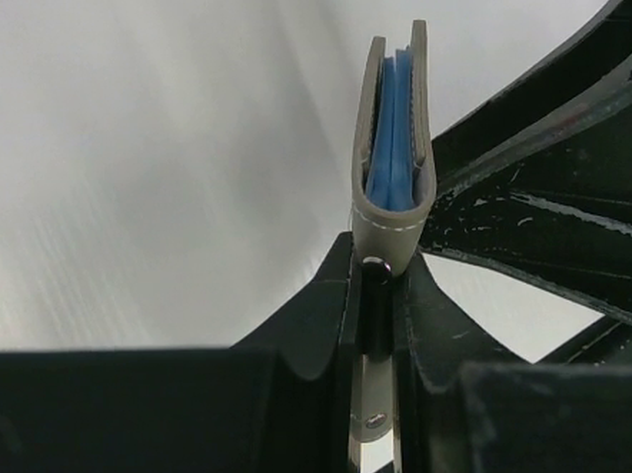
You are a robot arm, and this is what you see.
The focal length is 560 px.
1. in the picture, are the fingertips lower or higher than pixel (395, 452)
higher
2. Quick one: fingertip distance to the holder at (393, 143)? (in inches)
approximately 1.5 in
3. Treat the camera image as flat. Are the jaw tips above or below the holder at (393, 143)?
below
